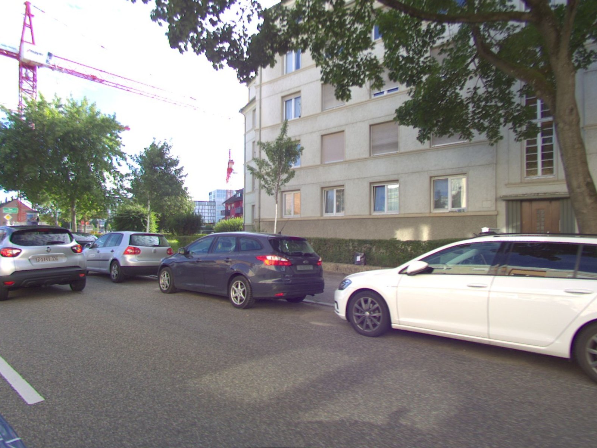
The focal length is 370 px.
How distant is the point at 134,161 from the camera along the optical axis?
19216 mm

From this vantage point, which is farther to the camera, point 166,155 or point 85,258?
point 166,155

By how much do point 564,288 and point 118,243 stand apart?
1016cm

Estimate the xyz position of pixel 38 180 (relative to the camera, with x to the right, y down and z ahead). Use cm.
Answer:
(-1727, -277, 2379)

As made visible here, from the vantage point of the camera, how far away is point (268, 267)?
21.9 ft

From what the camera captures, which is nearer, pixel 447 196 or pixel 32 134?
pixel 447 196

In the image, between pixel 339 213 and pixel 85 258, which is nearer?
pixel 85 258

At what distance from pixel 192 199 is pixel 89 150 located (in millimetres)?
20815

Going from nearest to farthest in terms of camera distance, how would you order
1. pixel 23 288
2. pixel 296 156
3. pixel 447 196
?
pixel 23 288 < pixel 296 156 < pixel 447 196

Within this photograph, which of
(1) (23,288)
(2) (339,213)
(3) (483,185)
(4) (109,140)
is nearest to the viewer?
(1) (23,288)

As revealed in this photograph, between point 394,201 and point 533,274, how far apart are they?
52.0 ft

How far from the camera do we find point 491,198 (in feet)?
53.4

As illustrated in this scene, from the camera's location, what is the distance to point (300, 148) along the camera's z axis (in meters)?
13.4

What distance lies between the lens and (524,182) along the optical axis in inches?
617

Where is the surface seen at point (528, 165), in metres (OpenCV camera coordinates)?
(9.45, -2.36, 15.91)

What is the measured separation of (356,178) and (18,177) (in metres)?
20.9

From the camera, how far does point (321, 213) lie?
22.0m

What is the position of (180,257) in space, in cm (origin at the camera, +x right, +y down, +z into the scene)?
(-270, 74, 834)

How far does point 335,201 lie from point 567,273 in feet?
58.1

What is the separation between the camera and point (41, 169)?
939 inches

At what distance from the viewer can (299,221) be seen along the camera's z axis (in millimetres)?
22764

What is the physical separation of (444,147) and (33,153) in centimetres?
2413

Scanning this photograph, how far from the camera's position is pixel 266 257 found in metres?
6.69
